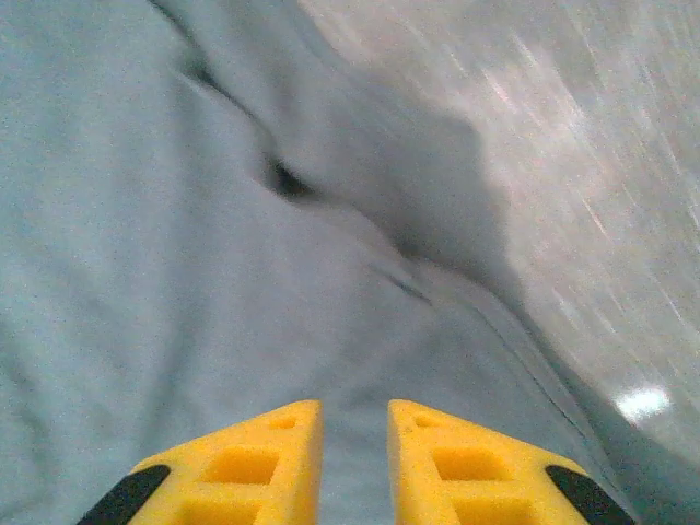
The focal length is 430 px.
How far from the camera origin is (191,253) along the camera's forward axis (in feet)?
0.638

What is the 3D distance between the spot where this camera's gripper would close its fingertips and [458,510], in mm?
38

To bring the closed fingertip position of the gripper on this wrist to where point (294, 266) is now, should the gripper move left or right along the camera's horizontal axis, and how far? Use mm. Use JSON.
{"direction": "left", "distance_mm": 26}

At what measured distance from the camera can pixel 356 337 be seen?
0.179 meters

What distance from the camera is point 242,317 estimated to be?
0.627 feet

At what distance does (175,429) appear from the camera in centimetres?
20.7

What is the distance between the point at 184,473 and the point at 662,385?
16.3 centimetres

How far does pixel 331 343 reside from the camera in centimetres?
18.2

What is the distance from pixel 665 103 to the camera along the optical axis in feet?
0.469

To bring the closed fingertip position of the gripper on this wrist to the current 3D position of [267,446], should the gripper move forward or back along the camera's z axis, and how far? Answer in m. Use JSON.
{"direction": "back", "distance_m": 0.023}

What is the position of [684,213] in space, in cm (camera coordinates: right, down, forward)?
(11.3, -1.5, 14.5)

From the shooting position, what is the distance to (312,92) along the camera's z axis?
173 mm

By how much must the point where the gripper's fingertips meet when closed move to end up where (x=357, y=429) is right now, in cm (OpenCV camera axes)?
(0.1, 3.8, 8.9)

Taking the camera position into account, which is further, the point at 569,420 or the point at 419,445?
the point at 569,420

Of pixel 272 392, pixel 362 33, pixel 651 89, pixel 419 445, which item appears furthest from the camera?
pixel 272 392

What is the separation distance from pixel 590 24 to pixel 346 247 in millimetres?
118

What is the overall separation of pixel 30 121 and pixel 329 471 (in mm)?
222

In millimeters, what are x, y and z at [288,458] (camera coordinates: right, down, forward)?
(-10, 31, 66)

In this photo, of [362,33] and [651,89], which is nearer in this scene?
[651,89]

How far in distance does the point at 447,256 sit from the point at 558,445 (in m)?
0.084

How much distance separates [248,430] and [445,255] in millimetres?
110

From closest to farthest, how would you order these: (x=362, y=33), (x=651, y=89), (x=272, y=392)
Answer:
(x=651, y=89) → (x=362, y=33) → (x=272, y=392)

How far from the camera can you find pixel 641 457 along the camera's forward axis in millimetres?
156

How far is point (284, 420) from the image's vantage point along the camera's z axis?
0.265 ft

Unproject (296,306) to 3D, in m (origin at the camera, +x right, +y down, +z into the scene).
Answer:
(-0.025, 0.021, 0.184)

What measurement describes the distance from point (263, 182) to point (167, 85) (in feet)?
0.207

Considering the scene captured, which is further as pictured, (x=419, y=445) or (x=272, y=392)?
(x=272, y=392)
